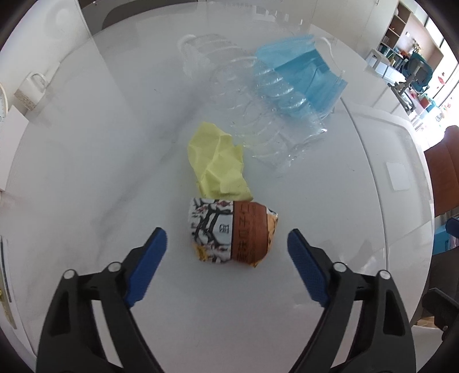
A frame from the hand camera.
Which is more close to camera, the printed wrapper or the blue face mask?
a. the printed wrapper
b. the blue face mask

a. the printed wrapper

Tell me how long the printed wrapper is, end to end.
a. 10.8 cm
b. 5.9 cm

b. 5.9 cm

